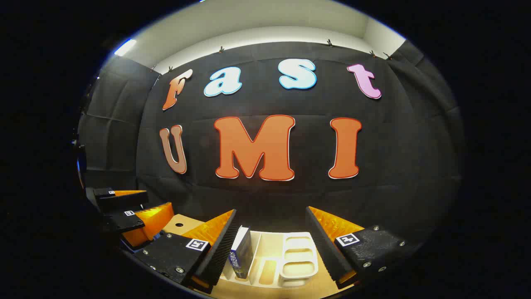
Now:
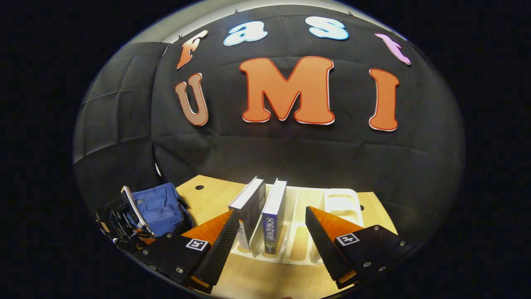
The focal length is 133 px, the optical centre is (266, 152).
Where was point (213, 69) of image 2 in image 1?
[192, 121]
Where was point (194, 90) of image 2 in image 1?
[175, 140]
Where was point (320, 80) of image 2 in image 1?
[281, 140]
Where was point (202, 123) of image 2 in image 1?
[182, 172]
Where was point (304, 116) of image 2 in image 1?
[267, 174]
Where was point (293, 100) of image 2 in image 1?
[257, 160]
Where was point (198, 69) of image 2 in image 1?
[180, 118]
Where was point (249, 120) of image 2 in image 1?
[221, 175]
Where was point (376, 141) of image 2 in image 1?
[337, 188]
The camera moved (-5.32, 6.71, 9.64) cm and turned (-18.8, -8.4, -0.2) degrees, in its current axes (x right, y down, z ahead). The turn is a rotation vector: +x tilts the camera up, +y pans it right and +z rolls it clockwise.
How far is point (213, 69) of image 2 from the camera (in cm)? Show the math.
Same point in image 1: (192, 121)
Lens distortion: too large to triangulate
Estimated depth ≈ 49.0 cm
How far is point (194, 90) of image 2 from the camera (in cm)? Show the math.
Same point in image 1: (175, 140)
Lens distortion: too large to triangulate
Estimated depth ≈ 51.7 cm
